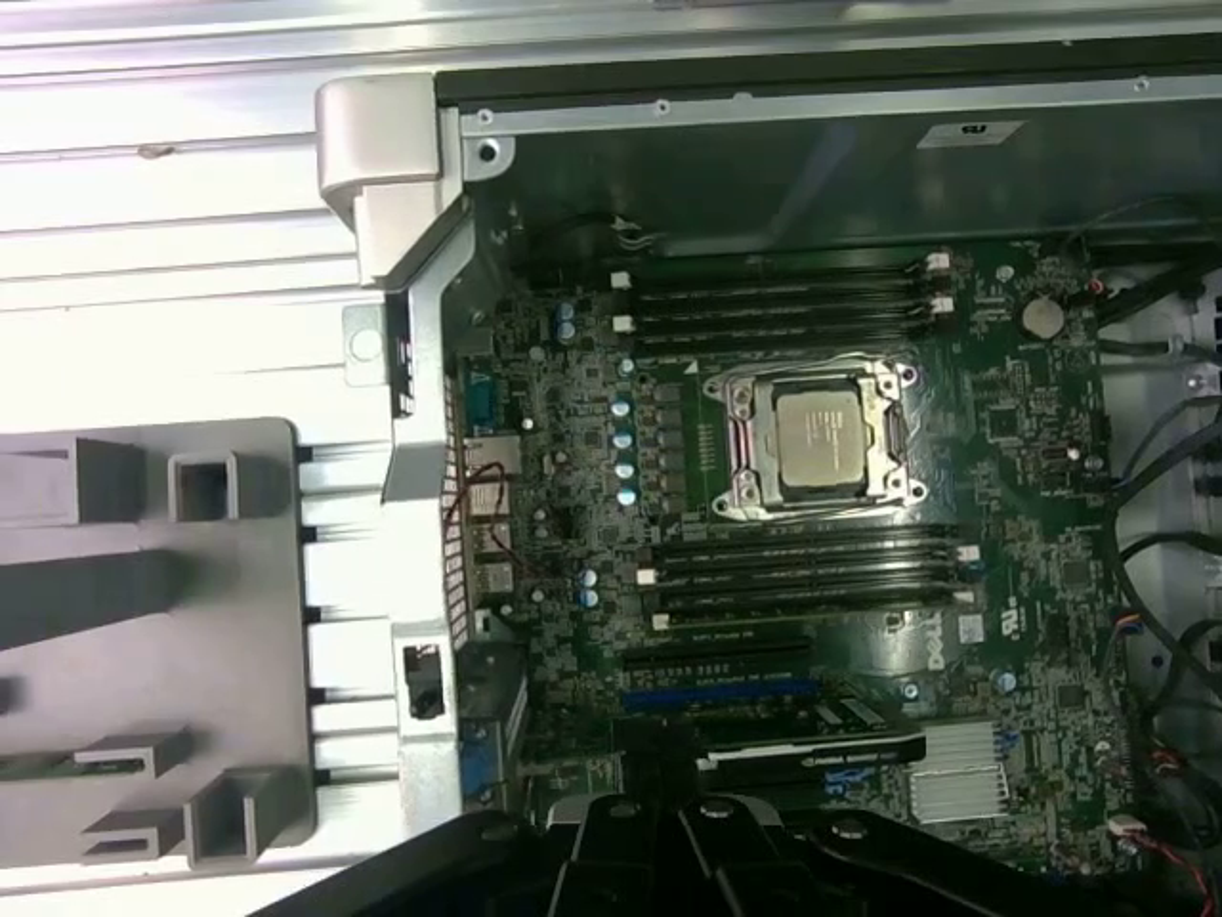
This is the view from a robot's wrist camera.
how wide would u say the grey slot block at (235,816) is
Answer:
approx. 0.054 metres
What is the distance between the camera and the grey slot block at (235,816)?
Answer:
approx. 0.339 metres
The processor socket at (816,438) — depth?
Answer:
approx. 0.353 metres
